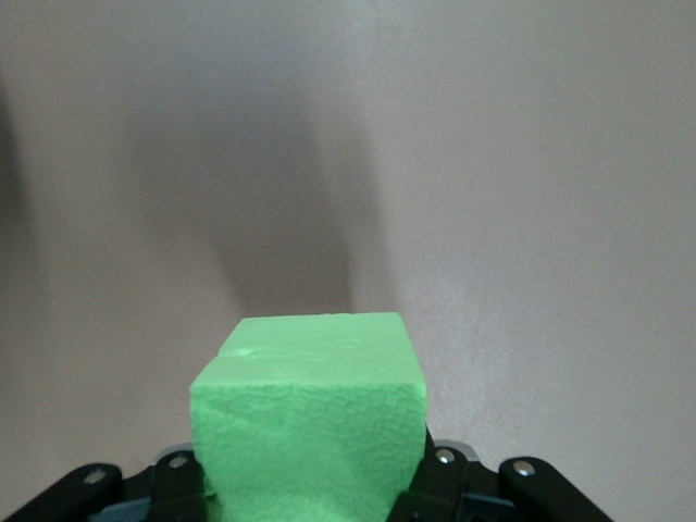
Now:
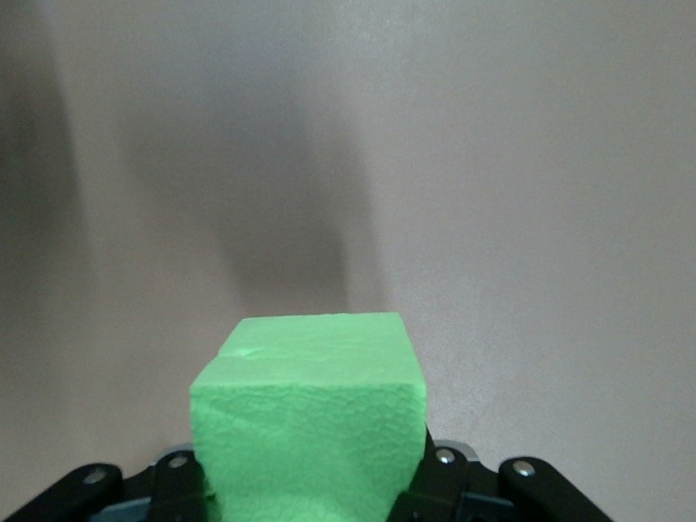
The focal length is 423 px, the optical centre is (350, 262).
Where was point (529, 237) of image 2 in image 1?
[515, 232]
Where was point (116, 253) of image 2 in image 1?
[83, 269]
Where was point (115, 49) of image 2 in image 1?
[68, 54]
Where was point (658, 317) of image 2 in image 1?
[658, 310]
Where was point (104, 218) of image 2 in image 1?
[69, 232]
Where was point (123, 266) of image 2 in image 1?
[91, 282]
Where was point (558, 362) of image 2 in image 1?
[552, 363]
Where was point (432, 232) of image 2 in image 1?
[411, 231]
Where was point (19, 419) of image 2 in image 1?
out of view
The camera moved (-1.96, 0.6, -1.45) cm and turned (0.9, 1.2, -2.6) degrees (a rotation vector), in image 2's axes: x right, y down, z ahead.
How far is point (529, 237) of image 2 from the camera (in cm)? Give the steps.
Match in image 1: (515, 232)
Lens distortion: small
Corrected for the turn = (515, 232) rotated by (-0.9, -1.2, 2.6) degrees = (506, 246)
Parallax in x = 506 - 529 = -23 px
Pixels from centre = 506 - 350 = 156 px
Depth = (focal length × move right - pixels from centre × move ahead) / parallax = (423 × (-1.96) - 156 × (-1.45)) / (-23) = (-829.08 - (-226.2)) / (-23) = -602.88 / (-23) = 26.2 cm
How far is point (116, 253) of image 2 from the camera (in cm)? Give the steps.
Match in image 1: (83, 269)
Lens distortion: small
Corrected for the turn = (83, 269) rotated by (-0.9, -1.2, 2.6) degrees = (70, 263)
Parallax in x = 70 - 116 = -46 px
Pixels from centre = 70 - 350 = -280 px
Depth = (focal length × move right - pixels from centre × move ahead) / parallax = (423 × (-1.96) - (-280) × (-1.45)) / (-46) = (-829.08 - 406) / (-46) = -1235.08 / (-46) = 26.8 cm
